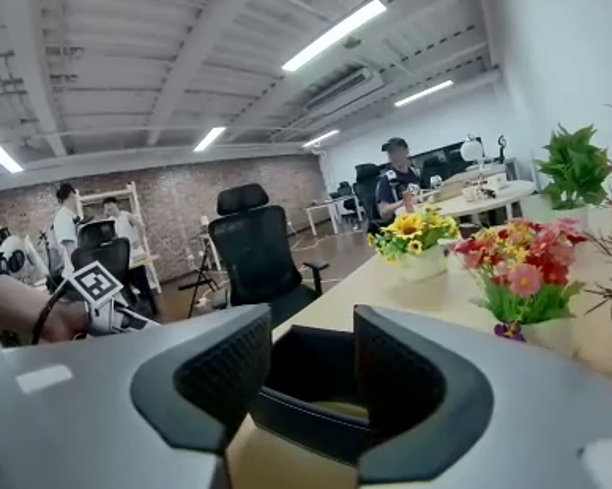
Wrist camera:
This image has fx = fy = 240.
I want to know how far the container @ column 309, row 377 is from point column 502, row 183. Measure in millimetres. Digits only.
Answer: 1687
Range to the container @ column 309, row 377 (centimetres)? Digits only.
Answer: 37.2
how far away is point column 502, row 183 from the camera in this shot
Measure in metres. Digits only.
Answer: 1.274
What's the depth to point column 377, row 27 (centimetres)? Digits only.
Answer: 201.5
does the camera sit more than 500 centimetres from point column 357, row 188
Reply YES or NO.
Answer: NO
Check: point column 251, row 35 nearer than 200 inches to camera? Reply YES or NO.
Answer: YES
